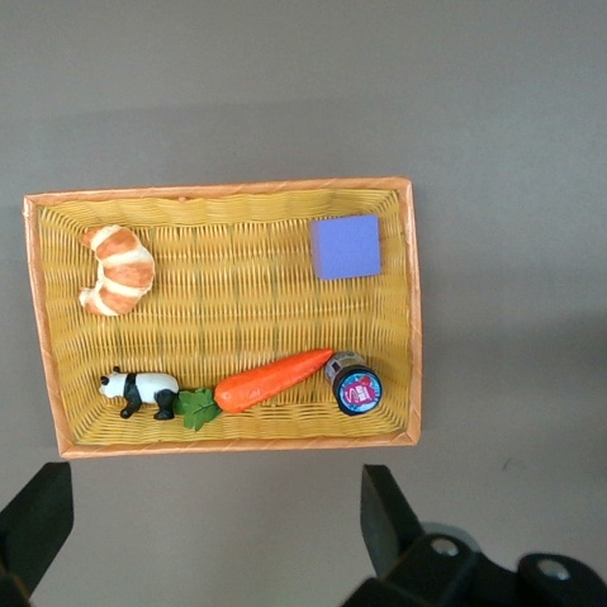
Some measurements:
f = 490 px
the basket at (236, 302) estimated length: 15.5 inches
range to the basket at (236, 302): 22.3 inches
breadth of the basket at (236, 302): 10.9 inches
